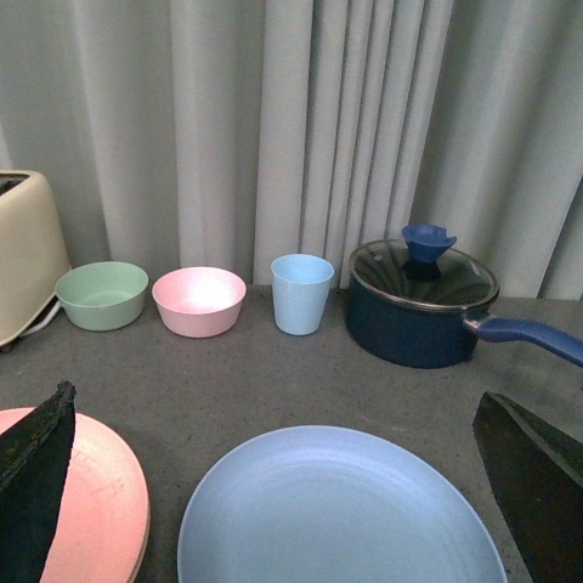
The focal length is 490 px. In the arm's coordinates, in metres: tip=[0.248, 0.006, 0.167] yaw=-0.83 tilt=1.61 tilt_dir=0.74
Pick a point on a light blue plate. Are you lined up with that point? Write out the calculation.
Light blue plate: at (340, 516)
Spot straight below the gripper: below the image
Error right in the image ≈ 0.071 m
Error up in the image ≈ 0.177 m
Image right, in the arm's axes = (cos(yaw), sin(yaw)) = (cos(-0.83), sin(-0.83)) = (0.675, -0.738)
Image up, in the arm's axes = (-sin(yaw), cos(yaw)) = (0.738, 0.675)
Move = error right × image right + error up × image up = 0.071 × (0.675, -0.738) + 0.177 × (0.738, 0.675) = (0.179, 0.067) m
New position = tip + move = (0.248, 0.006) + (0.179, 0.067) = (0.427, 0.073) m
Length of the move = √(0.179² + 0.067²) = 0.191 m
Lined up (within 0.02 m)? 0.191 ≥ 0.02, so no
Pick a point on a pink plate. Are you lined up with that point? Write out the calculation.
Pink plate: at (103, 492)
Spot straight below the gripper: below the image
Error right in the image ≈ -0.117 m
Error up in the image ≈ 0.191 m
Image right, in the arm's axes = (cos(yaw), sin(yaw)) = (cos(-0.83), sin(-0.83)) = (0.675, -0.738)
Image up, in the arm's axes = (-sin(yaw), cos(yaw)) = (0.738, 0.675)
Move = error right × image right + error up × image up = -0.117 × (0.675, -0.738) + 0.191 × (0.738, 0.675) = (0.062, 0.215) m
New position = tip + move = (0.248, 0.006) + (0.062, 0.215) = (0.310, 0.221) m
Length of the move = √(0.062² + 0.215²) = 0.224 m
Lined up (within 0.02 m)? 0.224 ≥ 0.02, so no
